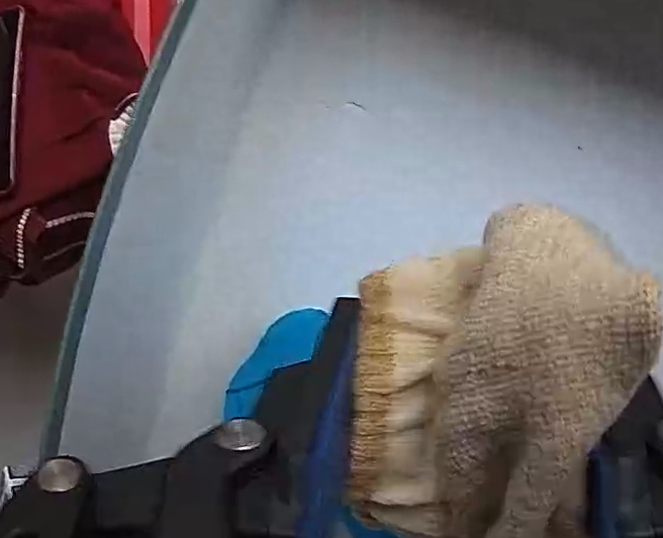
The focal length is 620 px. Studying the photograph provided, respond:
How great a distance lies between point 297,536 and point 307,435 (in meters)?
0.02

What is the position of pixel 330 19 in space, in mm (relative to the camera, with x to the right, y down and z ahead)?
(-2, -89, 212)

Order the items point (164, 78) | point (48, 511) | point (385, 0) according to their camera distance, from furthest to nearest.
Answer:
1. point (385, 0)
2. point (164, 78)
3. point (48, 511)

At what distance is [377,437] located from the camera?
10.0cm

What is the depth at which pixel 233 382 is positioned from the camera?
201mm

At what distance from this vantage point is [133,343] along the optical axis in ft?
0.56

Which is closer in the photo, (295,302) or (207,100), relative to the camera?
(207,100)

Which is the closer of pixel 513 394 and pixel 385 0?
pixel 513 394

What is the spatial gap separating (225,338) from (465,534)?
5.50 inches

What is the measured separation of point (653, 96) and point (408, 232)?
0.11 m

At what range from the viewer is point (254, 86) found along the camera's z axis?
212 millimetres

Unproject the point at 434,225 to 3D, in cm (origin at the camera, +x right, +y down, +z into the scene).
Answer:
(3.6, -1.5, 21.7)

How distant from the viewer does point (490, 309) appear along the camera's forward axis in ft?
0.29

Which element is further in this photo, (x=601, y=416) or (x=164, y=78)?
(x=164, y=78)

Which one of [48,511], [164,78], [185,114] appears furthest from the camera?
[185,114]

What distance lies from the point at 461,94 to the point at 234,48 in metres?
0.09

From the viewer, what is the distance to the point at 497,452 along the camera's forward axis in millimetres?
88

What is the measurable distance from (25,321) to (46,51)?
47.8 centimetres

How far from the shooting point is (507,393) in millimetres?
84

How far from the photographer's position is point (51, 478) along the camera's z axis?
7.7 cm

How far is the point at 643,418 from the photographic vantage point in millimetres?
81

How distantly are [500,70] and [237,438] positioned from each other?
0.18 meters

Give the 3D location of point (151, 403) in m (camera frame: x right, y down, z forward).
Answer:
(-0.064, 0.048, 0.210)
